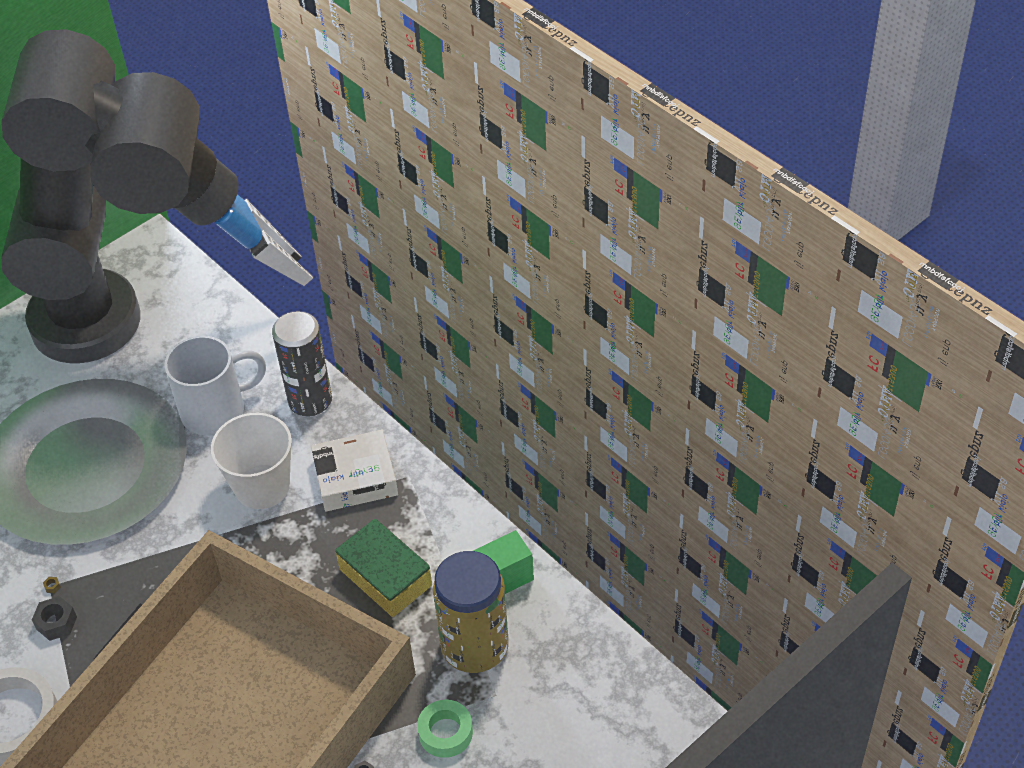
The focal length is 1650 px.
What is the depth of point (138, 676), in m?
1.723
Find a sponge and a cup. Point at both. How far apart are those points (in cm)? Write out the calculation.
Sponge: at (384, 567), depth ~ 175.9 cm
Cup: at (253, 454), depth ~ 188.5 cm
Difference in the image plane ~ 19.7 cm
Depth difference = 188.5 - 175.9 = 12.6 cm
Straight-line distance = sqrt(difference in the image plane**2 + depth difference**2) = sqrt(19.7**2 + 12.6**2) = 23.4 cm
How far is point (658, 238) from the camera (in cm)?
172.8
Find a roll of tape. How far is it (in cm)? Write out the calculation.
Position in the image: (449, 743)
Edges: (440, 700), (449, 756)
Span in the image = sqrt((449 - 440)**2 + (756 - 700)**2) = 57 px
True span ~ 5.9 cm
Distance from the camera = focal length * true span / span in the image = 1650 * 5.9 / 57 = 170.8 cm
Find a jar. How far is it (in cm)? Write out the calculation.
Position in the image: (471, 611)
Edges: (436, 614), (505, 609)
Span in the image = sqrt((505 - 436)**2 + (614 - 609)**2) = 69 px
True span ~ 6.9 cm
Distance from the camera = focal length * true span / span in the image = 1650 * 6.9 / 69 = 165.0 cm
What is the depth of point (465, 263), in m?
2.110
